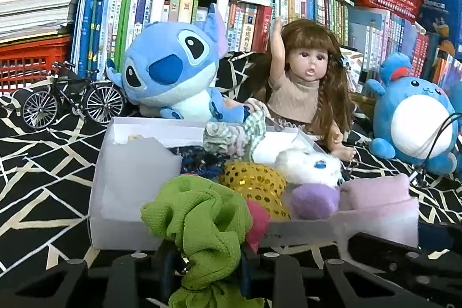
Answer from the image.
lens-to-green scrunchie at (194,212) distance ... 13.1 centimetres
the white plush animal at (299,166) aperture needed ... 3.7 centimetres
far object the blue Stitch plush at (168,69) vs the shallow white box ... The blue Stitch plush
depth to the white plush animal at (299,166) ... 31.5 centimetres
